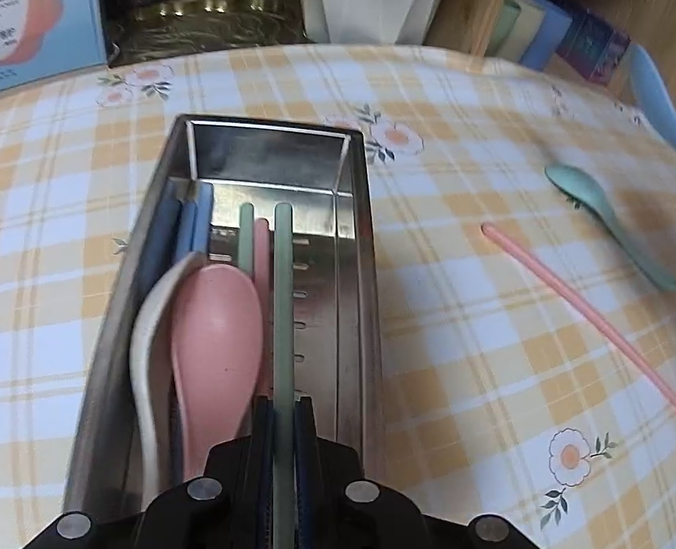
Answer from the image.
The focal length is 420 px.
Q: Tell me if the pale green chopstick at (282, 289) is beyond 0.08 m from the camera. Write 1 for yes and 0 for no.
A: 1
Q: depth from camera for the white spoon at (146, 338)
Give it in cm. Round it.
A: Roughly 13 cm.
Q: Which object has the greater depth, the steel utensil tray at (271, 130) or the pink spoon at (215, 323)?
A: The steel utensil tray is deeper.
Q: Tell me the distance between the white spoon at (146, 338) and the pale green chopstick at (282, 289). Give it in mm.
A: Roughly 52 mm.
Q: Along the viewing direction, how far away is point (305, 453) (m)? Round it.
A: 0.09 m from the camera.
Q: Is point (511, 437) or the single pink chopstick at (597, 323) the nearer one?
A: Point (511, 437) sits closer.
